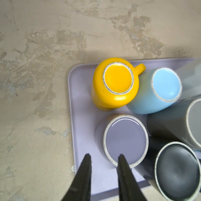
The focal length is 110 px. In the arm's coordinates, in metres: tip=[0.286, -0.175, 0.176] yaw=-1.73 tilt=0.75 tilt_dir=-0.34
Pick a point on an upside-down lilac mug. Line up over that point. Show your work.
Upside-down lilac mug: pixel (126, 139)
Spot straight below the gripper: (95, 142)
Gap right in the image ≈ 0.042 m
Gap up in the image ≈ 0.011 m
Image right, in the arm's axes = (cos(yaw), sin(yaw)) = (cos(-1.73), sin(-1.73)) = (-0.159, -0.987)
Image up, in the arm's axes = (-sin(yaw), cos(yaw)) = (0.987, -0.159)
Move = gap right * image right + gap up * image up = 0.042 * (-0.159, -0.987) + 0.011 * (0.987, -0.159) = (0.004, -0.043) m
New position = tip + move = (0.286, -0.175) + (0.004, -0.043) = (0.290, -0.218) m
Distance to move = sqrt(0.004^2 + (-0.043)^2) = 0.043 m
Lined up before the move (within 0.02 m)? 0.043 >= 0.02, so no
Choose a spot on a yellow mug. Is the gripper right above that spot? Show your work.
Yellow mug: pixel (115, 83)
Spot straight below the gripper: (95, 142)
Gap right in the image ≈ 0.024 m
Gap up in the image ≈ 0.091 m
Image right, in the arm's axes = (cos(yaw), sin(yaw)) = (cos(-1.73), sin(-1.73)) = (-0.159, -0.987)
Image up, in the arm's axes = (-sin(yaw), cos(yaw)) = (0.987, -0.159)
Move = gap right * image right + gap up * image up = 0.024 * (-0.159, -0.987) + 0.091 * (0.987, -0.159) = (0.086, -0.038) m
New position = tip + move = (0.286, -0.175) + (0.086, -0.038) = (0.372, -0.213) m
Distance to move = sqrt(0.086^2 + (-0.038)^2) = 0.094 m
Lined up (within 0.02 m)? 0.094 >= 0.02, so no
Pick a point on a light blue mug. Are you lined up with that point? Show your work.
Light blue mug: pixel (154, 90)
Spot straight below the gripper: (95, 142)
Gap right in the image ≈ 0.085 m
Gap up in the image ≈ 0.081 m
Image right, in the arm's axes = (cos(yaw), sin(yaw)) = (cos(-1.73), sin(-1.73)) = (-0.159, -0.987)
Image up, in the arm's axes = (-sin(yaw), cos(yaw)) = (0.987, -0.159)
Move = gap right * image right + gap up * image up = 0.085 * (-0.159, -0.987) + 0.081 * (0.987, -0.159) = (0.066, -0.097) m
New position = tip + move = (0.286, -0.175) + (0.066, -0.097) = (0.352, -0.272) m
Distance to move = sqrt(0.066^2 + (-0.097)^2) = 0.117 m
Lined up (within 0.02 m)? 0.117 >= 0.02, so no
